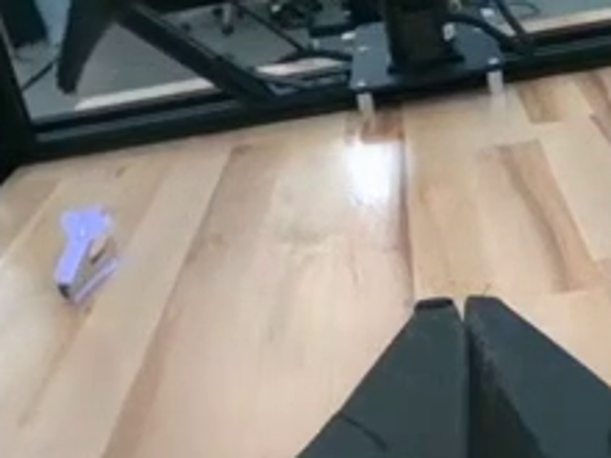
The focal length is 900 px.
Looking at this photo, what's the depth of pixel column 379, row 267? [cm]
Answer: 50.1 cm
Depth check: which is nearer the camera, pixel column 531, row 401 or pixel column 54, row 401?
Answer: Pixel column 531, row 401
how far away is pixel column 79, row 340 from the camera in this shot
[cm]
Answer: 50.1 cm
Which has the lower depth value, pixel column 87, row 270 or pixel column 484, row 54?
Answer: Pixel column 87, row 270
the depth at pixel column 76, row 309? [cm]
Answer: 53.6 cm
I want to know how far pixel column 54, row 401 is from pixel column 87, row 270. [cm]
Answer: 11.8 cm
